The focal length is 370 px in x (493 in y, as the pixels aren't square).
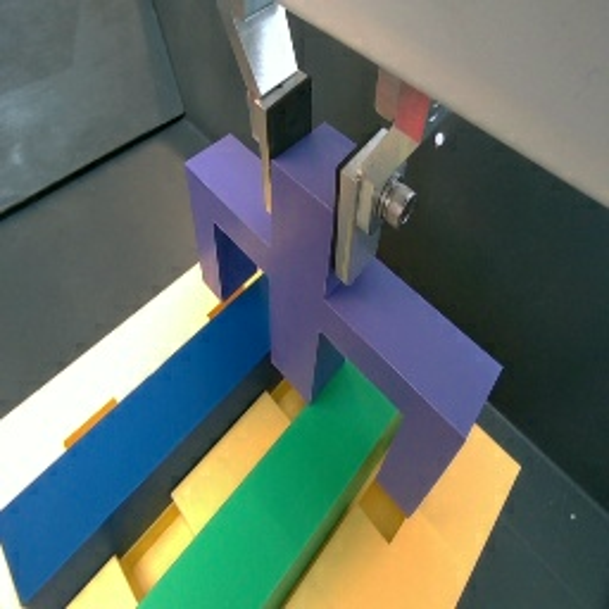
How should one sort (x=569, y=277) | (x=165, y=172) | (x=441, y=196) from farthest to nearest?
1. (x=165, y=172)
2. (x=441, y=196)
3. (x=569, y=277)

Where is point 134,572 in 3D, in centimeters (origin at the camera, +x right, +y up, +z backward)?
(-8.9, -11.0, -20.1)

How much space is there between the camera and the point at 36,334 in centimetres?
31.3

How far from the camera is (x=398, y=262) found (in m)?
0.32

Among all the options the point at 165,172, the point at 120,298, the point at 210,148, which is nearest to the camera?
the point at 210,148

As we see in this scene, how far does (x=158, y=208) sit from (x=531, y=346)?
356 millimetres

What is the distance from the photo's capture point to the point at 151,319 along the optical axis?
0.841ft

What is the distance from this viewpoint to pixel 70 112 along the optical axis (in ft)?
1.35

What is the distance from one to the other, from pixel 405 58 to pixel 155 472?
172 mm

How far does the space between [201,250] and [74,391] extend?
0.10 meters

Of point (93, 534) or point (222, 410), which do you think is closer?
point (93, 534)

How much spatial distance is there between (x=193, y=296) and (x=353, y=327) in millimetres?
159

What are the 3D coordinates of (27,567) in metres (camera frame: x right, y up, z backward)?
(-0.115, -0.084, -0.157)

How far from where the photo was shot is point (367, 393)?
202 mm

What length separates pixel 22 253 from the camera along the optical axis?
35.8 centimetres

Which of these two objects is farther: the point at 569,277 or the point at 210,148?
the point at 569,277

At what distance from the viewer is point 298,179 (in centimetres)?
12.8

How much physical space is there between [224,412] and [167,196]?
25.9 centimetres

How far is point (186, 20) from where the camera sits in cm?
42.1

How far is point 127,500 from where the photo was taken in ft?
0.57

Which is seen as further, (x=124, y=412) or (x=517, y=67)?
(x=124, y=412)

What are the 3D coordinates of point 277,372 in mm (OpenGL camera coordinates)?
(-13, -33, -236)

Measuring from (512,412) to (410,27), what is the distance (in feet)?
0.90
